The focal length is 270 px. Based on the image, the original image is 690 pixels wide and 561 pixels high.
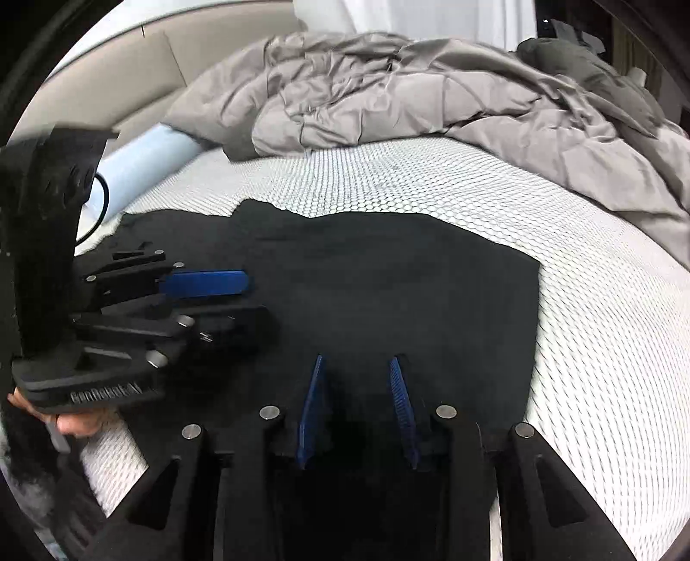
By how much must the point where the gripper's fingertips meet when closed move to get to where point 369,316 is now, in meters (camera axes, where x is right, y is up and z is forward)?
(0.008, 0.022, 0.031)

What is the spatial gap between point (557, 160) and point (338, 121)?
40.2 centimetres

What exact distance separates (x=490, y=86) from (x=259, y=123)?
18.45 inches

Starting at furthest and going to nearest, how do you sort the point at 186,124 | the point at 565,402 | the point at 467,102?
the point at 186,124 → the point at 467,102 → the point at 565,402

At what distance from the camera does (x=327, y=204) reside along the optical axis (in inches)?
12.33

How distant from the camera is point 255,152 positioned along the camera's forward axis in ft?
1.464

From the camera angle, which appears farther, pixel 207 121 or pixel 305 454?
pixel 207 121

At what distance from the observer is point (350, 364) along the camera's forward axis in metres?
0.142

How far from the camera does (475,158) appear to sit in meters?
0.362

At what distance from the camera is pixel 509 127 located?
34.4cm

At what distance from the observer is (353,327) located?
15.6cm

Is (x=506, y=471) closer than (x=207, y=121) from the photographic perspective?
Yes

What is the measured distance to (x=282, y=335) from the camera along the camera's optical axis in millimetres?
158

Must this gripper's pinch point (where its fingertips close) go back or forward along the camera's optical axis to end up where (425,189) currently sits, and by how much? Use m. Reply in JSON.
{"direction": "forward", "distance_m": 0.182}

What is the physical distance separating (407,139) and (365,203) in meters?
0.237

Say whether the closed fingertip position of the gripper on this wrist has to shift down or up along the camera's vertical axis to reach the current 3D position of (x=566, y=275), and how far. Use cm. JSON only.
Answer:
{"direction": "up", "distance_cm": 5.5}

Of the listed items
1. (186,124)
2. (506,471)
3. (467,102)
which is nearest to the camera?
(506,471)

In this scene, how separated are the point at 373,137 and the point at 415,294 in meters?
0.389

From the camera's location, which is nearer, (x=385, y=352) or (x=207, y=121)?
(x=385, y=352)

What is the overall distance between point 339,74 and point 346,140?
0.249 meters

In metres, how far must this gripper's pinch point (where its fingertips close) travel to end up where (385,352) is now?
0.024

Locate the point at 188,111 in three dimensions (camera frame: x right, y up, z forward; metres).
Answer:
(-0.440, 0.480, 0.465)

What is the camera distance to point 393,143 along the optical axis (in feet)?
1.395

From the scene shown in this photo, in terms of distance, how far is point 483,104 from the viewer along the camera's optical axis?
355 millimetres

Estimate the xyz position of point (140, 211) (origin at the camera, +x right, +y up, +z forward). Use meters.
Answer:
(-0.483, 0.185, 0.425)

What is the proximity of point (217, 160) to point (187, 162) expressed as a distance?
0.153 metres

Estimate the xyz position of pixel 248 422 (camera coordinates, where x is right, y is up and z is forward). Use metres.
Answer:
(-0.033, -0.040, 0.070)
